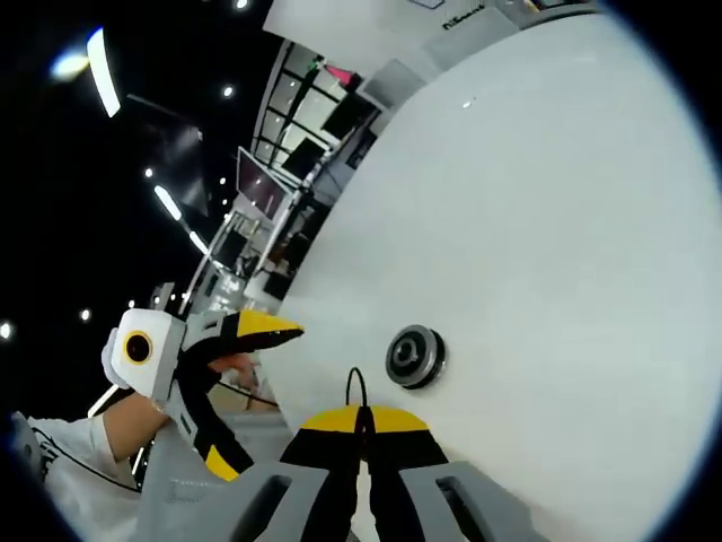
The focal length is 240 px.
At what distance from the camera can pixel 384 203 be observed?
14.74 inches

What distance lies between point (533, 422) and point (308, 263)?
555mm

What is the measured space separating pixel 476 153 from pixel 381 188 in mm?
222

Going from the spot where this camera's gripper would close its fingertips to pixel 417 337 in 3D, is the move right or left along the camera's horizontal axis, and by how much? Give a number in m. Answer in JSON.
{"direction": "right", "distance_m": 0.032}

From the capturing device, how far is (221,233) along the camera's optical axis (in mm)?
4268

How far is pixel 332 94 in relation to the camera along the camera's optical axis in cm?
254.9

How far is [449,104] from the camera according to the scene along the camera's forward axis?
1.270ft

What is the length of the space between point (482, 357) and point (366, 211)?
13.86 inches

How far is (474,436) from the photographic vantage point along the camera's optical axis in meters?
0.103

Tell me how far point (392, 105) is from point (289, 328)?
189.7 cm

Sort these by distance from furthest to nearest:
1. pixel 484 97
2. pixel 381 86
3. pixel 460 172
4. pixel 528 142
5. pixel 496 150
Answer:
1. pixel 381 86
2. pixel 484 97
3. pixel 460 172
4. pixel 496 150
5. pixel 528 142

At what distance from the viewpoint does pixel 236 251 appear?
126.15 inches

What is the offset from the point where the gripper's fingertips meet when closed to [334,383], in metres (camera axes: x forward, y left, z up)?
(0.111, 0.035, -0.041)

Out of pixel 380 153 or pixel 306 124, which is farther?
pixel 306 124

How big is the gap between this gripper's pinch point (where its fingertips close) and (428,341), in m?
0.048

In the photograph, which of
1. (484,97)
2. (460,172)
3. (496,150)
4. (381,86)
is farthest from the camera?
(381,86)

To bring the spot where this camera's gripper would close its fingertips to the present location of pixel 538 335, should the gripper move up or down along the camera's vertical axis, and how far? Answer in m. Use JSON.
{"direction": "up", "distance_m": 0.034}

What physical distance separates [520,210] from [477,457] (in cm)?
17.1

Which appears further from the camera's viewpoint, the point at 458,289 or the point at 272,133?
the point at 272,133

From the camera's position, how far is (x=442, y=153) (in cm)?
29.7

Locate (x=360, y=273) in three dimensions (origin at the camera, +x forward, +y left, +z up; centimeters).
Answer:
(31.4, 0.5, 1.6)

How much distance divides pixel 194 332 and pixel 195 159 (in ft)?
2.022

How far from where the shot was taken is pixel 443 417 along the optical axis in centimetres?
12.5

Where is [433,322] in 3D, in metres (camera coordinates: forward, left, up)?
(0.173, -0.053, -0.028)

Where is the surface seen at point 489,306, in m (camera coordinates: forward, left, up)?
(0.140, -0.082, -0.014)

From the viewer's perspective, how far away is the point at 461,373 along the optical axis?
13.3 centimetres

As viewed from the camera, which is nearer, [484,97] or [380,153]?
[484,97]
